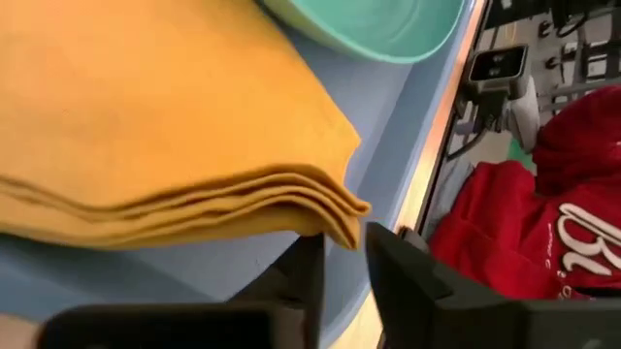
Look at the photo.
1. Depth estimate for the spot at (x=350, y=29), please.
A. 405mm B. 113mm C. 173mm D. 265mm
C. 173mm
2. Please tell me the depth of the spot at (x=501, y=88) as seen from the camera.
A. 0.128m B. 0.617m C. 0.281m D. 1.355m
C. 0.281m
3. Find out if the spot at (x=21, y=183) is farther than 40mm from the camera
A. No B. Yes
B. Yes
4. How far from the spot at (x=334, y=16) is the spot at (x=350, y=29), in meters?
0.011m.
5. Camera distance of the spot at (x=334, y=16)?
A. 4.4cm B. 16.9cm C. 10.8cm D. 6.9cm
B. 16.9cm
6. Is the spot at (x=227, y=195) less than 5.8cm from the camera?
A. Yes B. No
B. No
